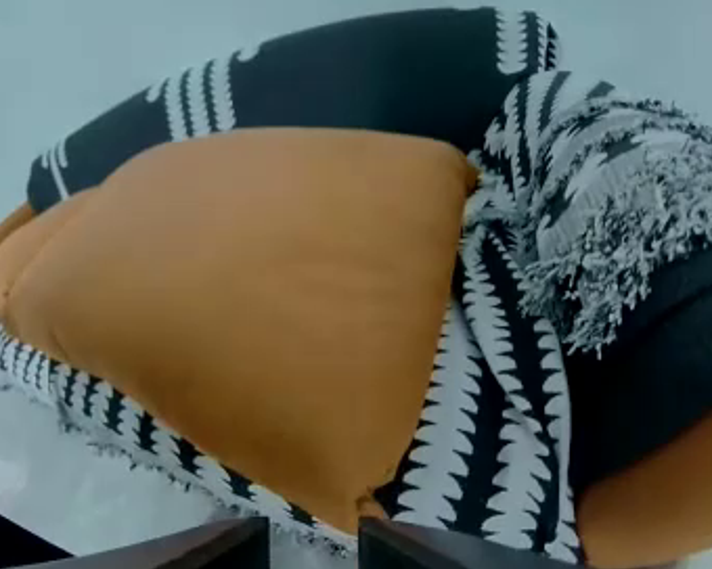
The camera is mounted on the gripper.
### Check whether the surface at column 453, row 329 lies at a greater depth than the surface at column 369, row 95.
Options: Yes | No
No

### The surface at column 84, row 427 or the surface at column 411, row 511: which one is farther away from the camera?
Options: the surface at column 411, row 511 | the surface at column 84, row 427
the surface at column 84, row 427

### Looking at this photo, what's the depth of the surface at column 491, row 484?
Options: 4.7 in | 7.1 in | 3.1 in | 10.7 in
7.1 in

### From this vantage point, how far off is the surface at column 21, row 373?
Options: 37.1 in | 8.6 in | 14.0 in | 22.8 in
14.0 in

### What is the Euclidean distance between the surface at column 84, row 427 and the surface at column 369, row 95?
Options: 9.7 in | 15.9 in | 26.0 in
26.0 in

### How far away does the surface at column 107, row 446 sit from the point where this was shot?
Options: 10.9 in | 21.3 in
10.9 in

### Distance, the surface at column 491, row 484 to the surface at column 411, row 511?
Options: 4.5 in | 1.1 in | 9.0 in | 2.3 in
2.3 in

